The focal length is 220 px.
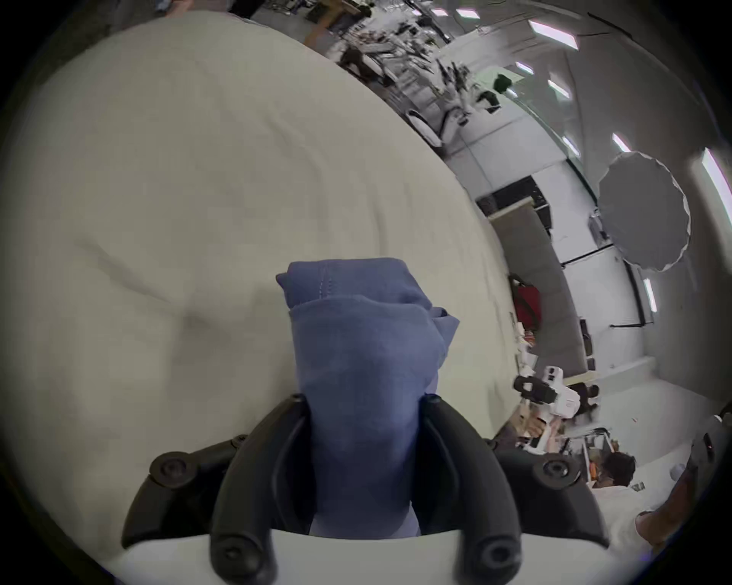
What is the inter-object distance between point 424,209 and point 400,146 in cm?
23.6

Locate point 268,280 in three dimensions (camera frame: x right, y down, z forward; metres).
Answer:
(-0.075, -0.010, 0.155)

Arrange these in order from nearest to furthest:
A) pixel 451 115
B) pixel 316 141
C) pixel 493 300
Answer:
1. pixel 316 141
2. pixel 493 300
3. pixel 451 115

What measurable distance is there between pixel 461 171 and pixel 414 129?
1.259 m

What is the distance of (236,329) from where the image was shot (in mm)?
129

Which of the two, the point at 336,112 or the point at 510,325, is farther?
the point at 510,325

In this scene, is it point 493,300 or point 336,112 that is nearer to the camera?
point 336,112

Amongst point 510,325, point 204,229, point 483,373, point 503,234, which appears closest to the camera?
point 204,229

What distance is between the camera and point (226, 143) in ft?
0.502

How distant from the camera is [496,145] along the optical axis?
232.0cm

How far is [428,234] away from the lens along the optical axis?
395 mm

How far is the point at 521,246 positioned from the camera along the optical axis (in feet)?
3.707

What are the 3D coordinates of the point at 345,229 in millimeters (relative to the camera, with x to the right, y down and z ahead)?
(-23, -70, 233)

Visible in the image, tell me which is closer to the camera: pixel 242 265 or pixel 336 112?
pixel 242 265

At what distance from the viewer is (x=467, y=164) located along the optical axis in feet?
8.828

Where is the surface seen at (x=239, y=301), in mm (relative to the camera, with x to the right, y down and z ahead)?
(-88, 6, 135)

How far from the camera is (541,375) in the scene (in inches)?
34.95

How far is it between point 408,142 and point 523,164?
8.963ft

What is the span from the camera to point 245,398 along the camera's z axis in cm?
11.8

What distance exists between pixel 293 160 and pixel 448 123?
2.660 m

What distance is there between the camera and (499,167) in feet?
7.602

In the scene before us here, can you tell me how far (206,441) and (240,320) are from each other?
0.086m

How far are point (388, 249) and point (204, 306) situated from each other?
0.222m
